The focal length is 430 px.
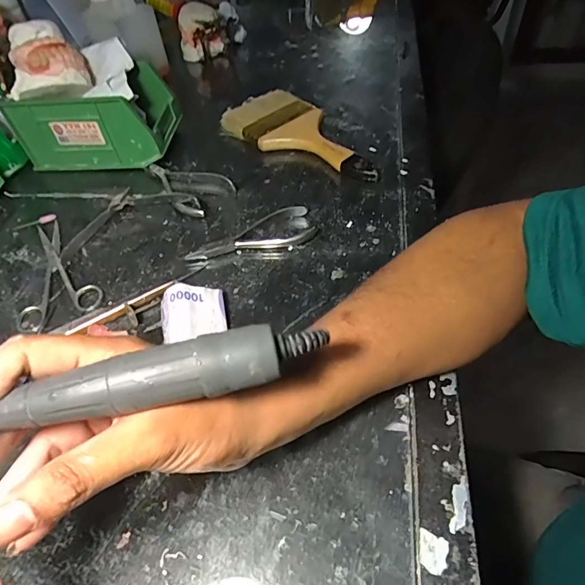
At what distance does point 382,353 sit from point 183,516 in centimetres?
15.7

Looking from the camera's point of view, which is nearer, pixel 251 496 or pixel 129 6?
pixel 251 496

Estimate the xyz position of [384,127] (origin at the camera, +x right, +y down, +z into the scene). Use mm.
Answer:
(115, -207, 540)

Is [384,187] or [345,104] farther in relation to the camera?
[345,104]

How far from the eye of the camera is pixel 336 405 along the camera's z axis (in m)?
0.253

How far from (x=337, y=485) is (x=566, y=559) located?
185mm

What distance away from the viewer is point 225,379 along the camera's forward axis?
187 mm

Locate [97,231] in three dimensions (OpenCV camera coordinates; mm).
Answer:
(-204, -64, 449)

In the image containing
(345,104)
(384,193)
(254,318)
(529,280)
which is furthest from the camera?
(345,104)

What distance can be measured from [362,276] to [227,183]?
0.195 m

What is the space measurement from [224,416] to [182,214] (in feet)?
0.964

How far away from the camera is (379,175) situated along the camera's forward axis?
1.523 feet

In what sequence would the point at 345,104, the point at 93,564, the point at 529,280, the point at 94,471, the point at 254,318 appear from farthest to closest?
1. the point at 345,104
2. the point at 254,318
3. the point at 529,280
4. the point at 93,564
5. the point at 94,471

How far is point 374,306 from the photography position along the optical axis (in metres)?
0.268

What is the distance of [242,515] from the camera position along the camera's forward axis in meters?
0.263

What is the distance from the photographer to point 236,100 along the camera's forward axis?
2.477ft

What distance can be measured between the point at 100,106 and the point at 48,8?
405 mm

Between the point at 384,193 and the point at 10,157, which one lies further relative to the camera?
the point at 10,157

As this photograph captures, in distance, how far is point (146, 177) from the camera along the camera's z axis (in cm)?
51.1

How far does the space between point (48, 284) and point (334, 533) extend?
1.082 ft

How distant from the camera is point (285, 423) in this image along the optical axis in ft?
0.767

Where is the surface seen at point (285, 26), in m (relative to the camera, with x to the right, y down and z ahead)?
(-0.022, -0.804, 1.301)

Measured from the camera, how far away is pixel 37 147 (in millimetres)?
515
